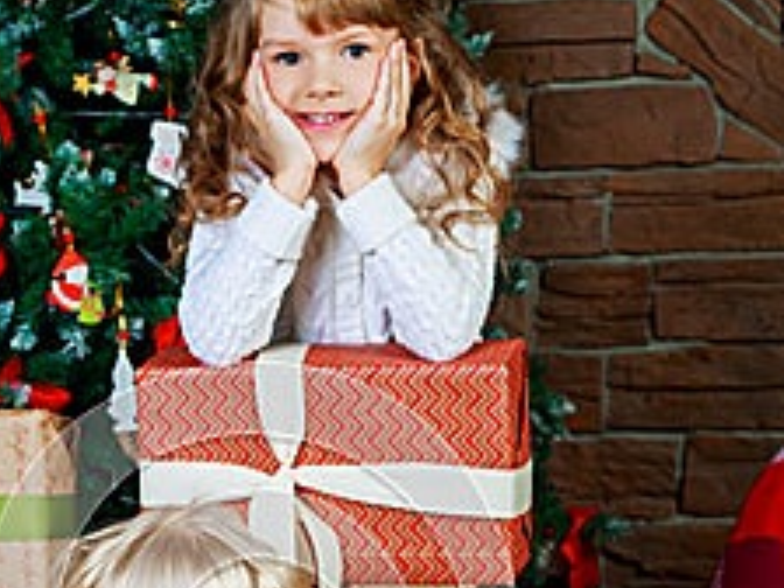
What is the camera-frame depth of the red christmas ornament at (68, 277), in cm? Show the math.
Edges: (68, 229), (53, 306)
Actual span parallel to the image plane: about 9.2 cm
Apparent span = sqrt((68 - 53)^2 + (306 - 229)^2) = 78 px
Focal length: about 2320 px
Distance = focal length * actual span / apparent span = 2320 * 9.2 / 78 = 273.6 cm
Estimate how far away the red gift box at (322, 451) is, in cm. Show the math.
Edges: (141, 476), (531, 466)
Actual span parallel to the image plane: about 35.6 cm
Apparent span = sqrt((531 - 141)^2 + (476 - 466)^2) = 390 px
Distance = focal length * actual span / apparent span = 2320 * 35.6 / 390 = 211.8 cm
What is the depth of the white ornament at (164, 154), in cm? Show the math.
Edges: (169, 120), (163, 185)
Actual span parallel to the image plane: about 7.7 cm
Apparent span = sqrt((169 - 163)^2 + (185 - 120)^2) = 65 px
Distance = focal length * actual span / apparent span = 2320 * 7.7 / 65 = 274.8 cm
